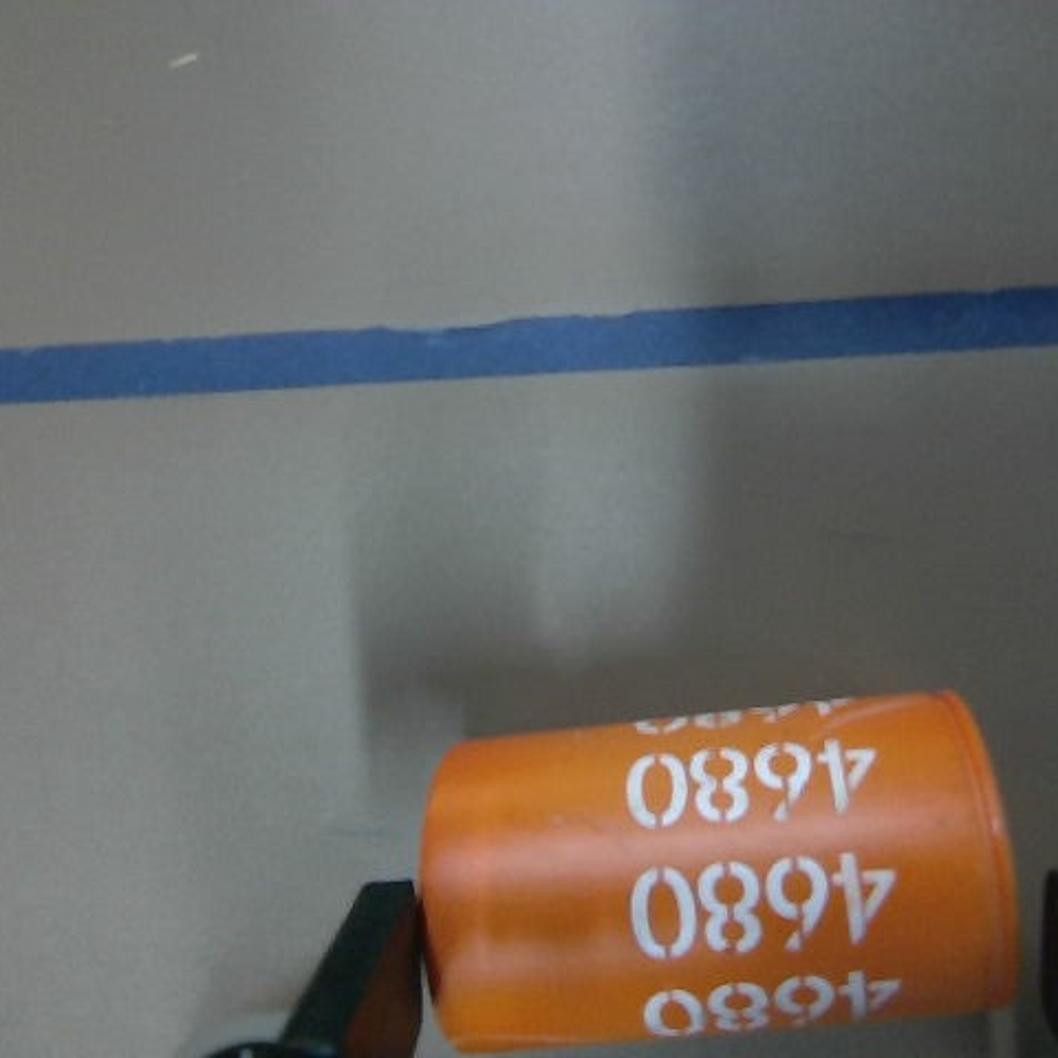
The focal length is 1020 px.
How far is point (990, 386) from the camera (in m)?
0.17
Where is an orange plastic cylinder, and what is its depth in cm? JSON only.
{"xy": [792, 865], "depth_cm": 13.3}
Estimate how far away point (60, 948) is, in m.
0.19
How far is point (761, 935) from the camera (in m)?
0.13
